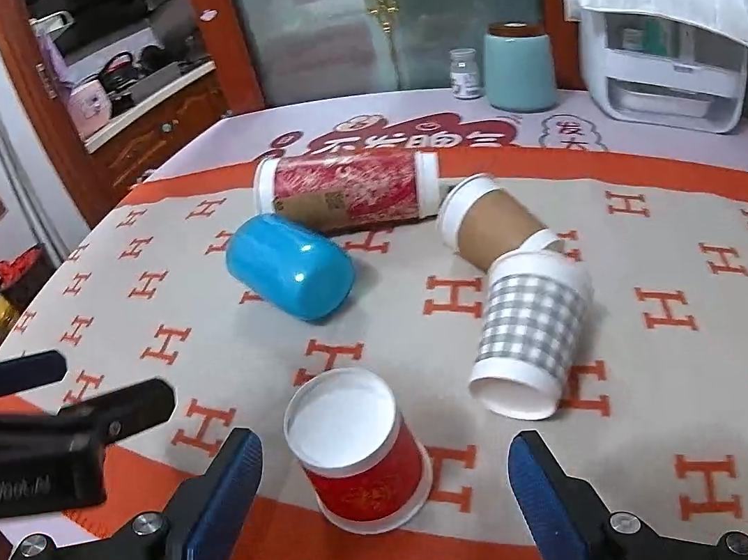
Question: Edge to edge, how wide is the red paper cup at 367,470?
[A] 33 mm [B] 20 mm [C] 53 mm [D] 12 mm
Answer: [C]

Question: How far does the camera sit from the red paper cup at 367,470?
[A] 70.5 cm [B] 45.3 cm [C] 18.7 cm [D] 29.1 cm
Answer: [C]

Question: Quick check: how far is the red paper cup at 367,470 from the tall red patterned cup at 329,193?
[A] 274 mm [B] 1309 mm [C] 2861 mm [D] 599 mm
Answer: [A]

